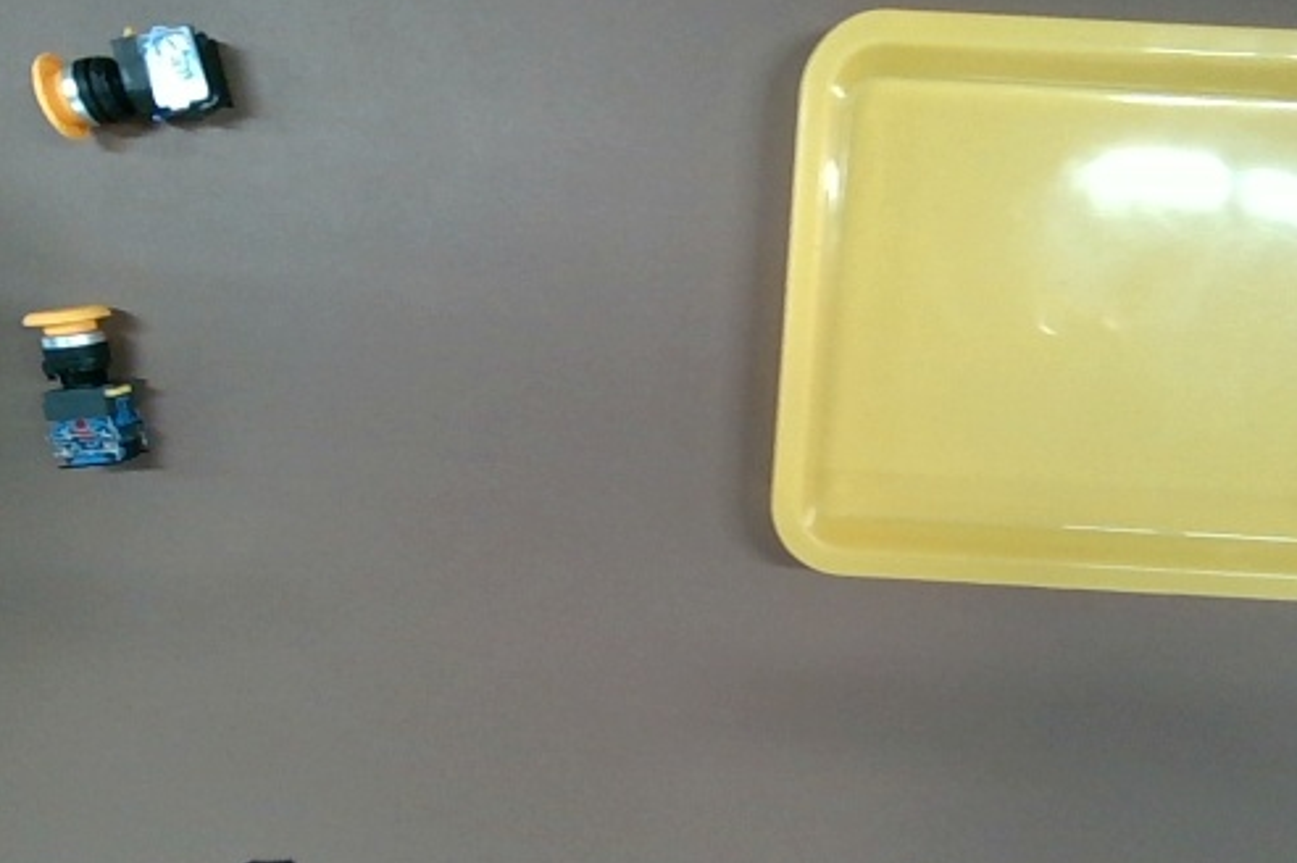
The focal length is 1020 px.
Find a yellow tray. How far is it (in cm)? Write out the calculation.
Position in the image: (1145, 290)
Edges: (1128, 587), (1159, 25)
Apparent size = sqrt((1159 - 1128)^2 + (587 - 25)^2) = 563 px
True size: about 26.5 cm
Distance = focal length * true size / apparent size = 1020 * 26.5 / 563 = 48.0 cm
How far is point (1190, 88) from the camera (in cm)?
48.0
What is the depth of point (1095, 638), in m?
0.55
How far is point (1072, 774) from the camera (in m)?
0.57
